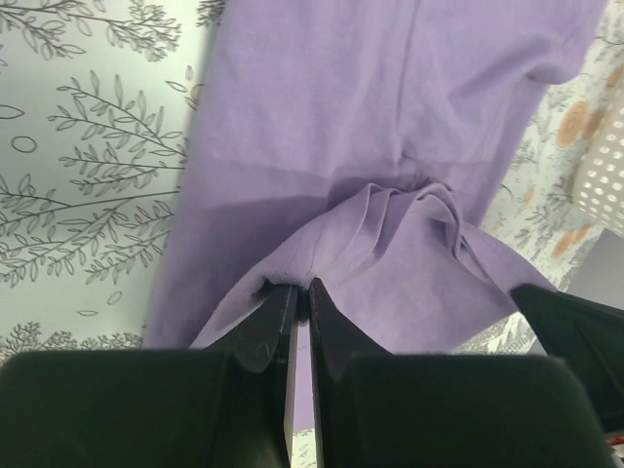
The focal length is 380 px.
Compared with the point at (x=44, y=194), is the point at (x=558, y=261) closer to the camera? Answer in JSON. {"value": false}
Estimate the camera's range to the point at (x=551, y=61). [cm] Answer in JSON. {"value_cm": 22.4}
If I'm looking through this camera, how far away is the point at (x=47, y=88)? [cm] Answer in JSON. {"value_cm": 12.1}
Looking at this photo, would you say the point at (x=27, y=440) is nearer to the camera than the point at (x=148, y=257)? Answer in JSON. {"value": true}
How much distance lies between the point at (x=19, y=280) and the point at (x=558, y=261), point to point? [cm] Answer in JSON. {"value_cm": 53.2}
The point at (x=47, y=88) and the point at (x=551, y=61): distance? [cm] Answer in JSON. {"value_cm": 25.7}
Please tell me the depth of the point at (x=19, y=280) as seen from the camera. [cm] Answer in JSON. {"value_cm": 14.3}
